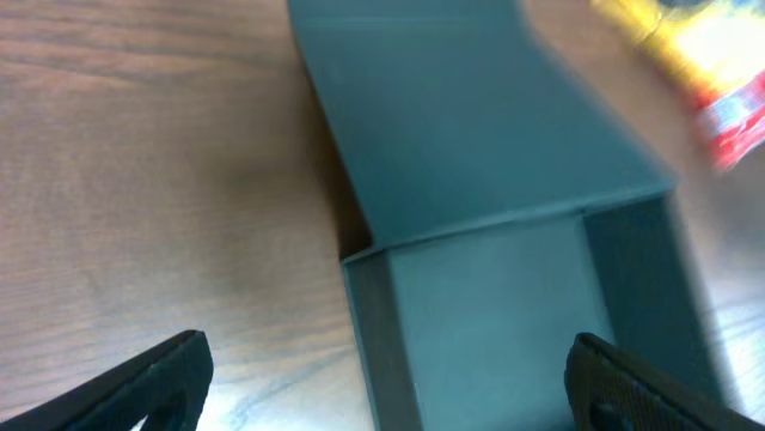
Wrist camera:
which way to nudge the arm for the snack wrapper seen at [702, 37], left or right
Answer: right
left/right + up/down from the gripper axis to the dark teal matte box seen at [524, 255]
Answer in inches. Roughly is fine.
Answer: 4 inches to the right and 3 inches down
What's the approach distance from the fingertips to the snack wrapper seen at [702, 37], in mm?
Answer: approx. 296 millimeters
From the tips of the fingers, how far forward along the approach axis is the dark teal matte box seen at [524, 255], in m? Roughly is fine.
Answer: approx. 0.18 meters
